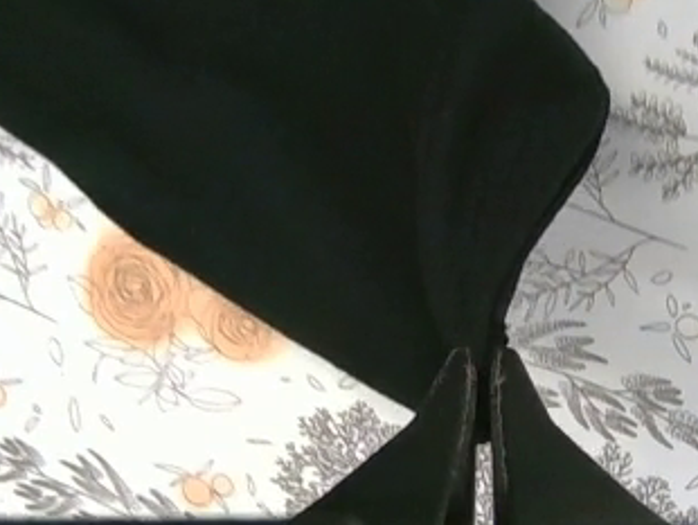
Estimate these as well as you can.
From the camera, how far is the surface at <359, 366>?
30.6 cm
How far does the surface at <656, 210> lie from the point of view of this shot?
26.6 cm
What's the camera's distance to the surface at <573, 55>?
26.7 cm
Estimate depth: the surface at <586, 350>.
28.0 cm
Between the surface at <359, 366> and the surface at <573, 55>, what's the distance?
12.5 cm
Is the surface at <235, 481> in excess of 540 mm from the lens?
no
